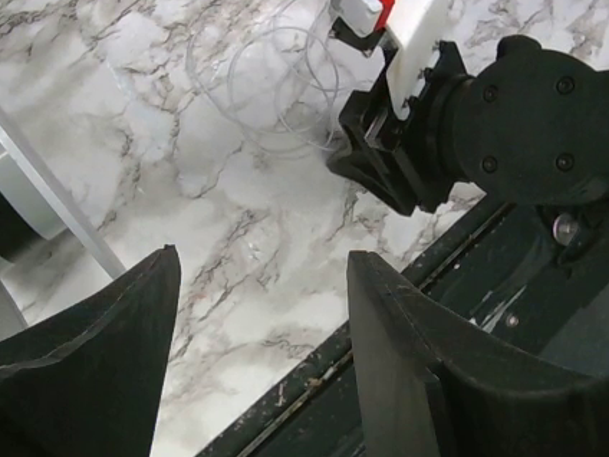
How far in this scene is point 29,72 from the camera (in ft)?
1.14

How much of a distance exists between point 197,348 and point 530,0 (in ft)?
1.35

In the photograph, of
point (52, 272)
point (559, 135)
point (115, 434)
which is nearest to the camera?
point (115, 434)

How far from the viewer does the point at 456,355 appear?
0.269ft

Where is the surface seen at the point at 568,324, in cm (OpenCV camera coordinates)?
(24.4, 8.8, 53.0)

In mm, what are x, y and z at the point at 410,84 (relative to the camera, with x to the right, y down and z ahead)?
(54, -75, 287)

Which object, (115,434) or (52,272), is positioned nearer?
(115,434)

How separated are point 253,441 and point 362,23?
0.31 meters

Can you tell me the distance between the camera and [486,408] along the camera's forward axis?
0.06m

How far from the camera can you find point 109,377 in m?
0.10

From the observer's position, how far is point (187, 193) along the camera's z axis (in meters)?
0.39

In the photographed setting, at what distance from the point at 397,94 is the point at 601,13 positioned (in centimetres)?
36.6

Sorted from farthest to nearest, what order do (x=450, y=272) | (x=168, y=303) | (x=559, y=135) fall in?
(x=450, y=272) > (x=559, y=135) > (x=168, y=303)

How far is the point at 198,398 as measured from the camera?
405 millimetres

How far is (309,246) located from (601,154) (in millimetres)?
258

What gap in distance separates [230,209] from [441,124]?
0.550 feet

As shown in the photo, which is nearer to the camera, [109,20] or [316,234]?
[109,20]

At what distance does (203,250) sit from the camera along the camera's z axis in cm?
39.8

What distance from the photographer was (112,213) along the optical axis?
14.66 inches

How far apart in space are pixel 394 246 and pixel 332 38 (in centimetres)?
17.1

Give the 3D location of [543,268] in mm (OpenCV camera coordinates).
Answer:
(217, 35, 516)

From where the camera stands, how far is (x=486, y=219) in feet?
1.61

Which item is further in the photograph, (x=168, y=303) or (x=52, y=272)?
(x=52, y=272)
